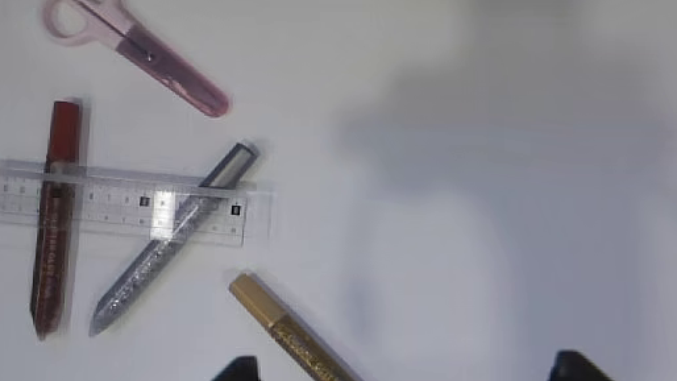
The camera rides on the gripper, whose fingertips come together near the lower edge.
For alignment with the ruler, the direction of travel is left.
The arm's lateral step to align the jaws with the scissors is six inches to the left.
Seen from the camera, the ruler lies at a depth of fourteen inches.
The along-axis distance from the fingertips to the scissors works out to eleven inches.
